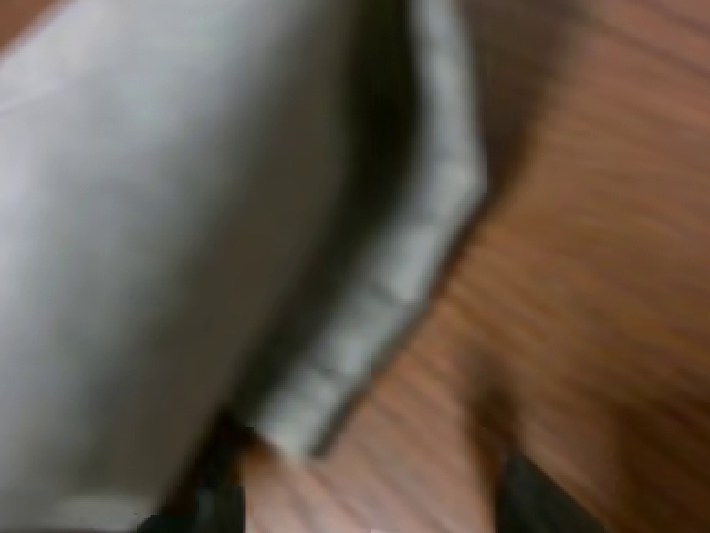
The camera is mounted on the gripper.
how much further back is the point at (x=508, y=10) compared to the point at (x=668, y=212)
A: 8 cm
B: 4 cm
C: 1 cm
D: 2 cm
Answer: B
In this picture, how far from the camera is the point at (x=110, y=289)?
A: 12 cm
B: 7 cm
C: 2 cm
D: 4 cm
Answer: A
Roughly how far is the point at (x=668, y=212) from the point at (x=544, y=108) in the actual scene?
A: 2 cm
B: 4 cm
C: 1 cm
D: 3 cm
Answer: B
Is the point at (x=544, y=108) more remote from the camera than the point at (x=678, y=459)?
A: No
B: Yes
Answer: B
Find the depth of the point at (x=592, y=398).
A: 3 cm
B: 7 cm
C: 27 cm
D: 13 cm
Answer: D
